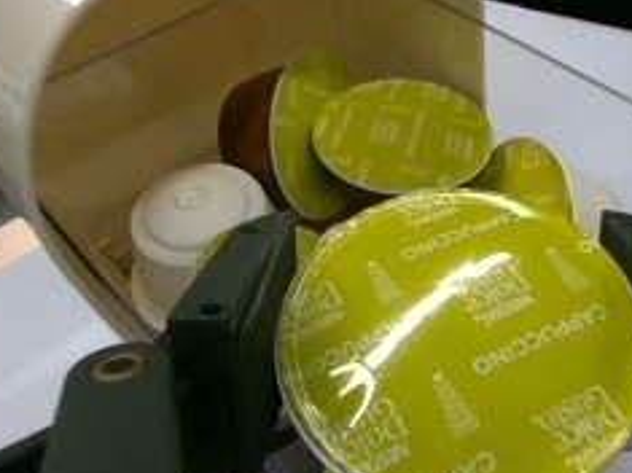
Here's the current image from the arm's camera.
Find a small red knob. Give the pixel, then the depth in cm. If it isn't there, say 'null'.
null
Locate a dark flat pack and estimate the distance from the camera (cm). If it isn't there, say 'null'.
null
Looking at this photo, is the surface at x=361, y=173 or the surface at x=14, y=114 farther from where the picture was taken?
surface at x=361, y=173
